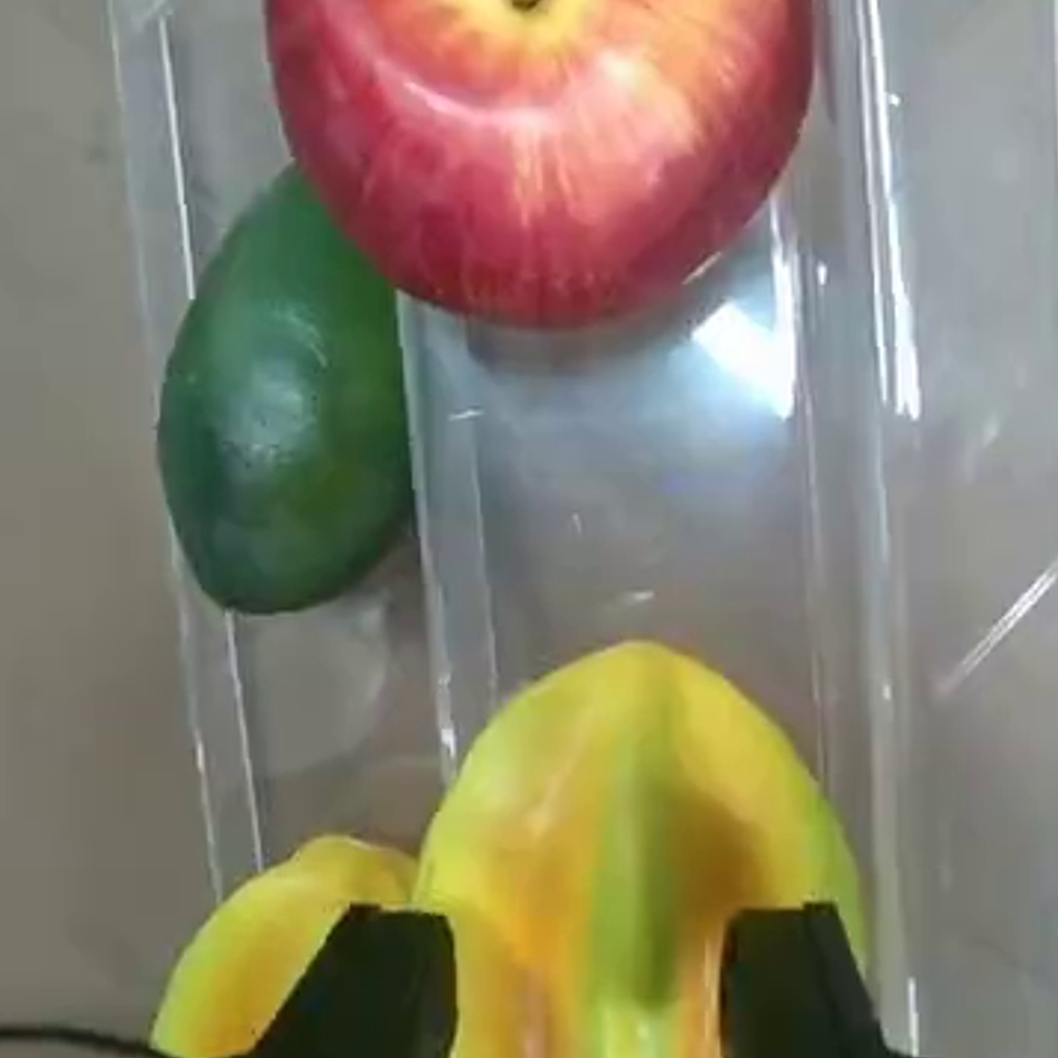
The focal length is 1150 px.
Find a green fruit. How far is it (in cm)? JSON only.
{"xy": [280, 419], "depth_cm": 22.8}
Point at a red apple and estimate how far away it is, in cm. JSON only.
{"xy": [543, 72], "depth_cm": 14.2}
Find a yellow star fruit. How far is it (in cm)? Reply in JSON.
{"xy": [629, 807], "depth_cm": 16.7}
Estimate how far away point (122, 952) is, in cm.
33.7
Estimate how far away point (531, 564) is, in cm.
31.4
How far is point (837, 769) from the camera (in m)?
0.317
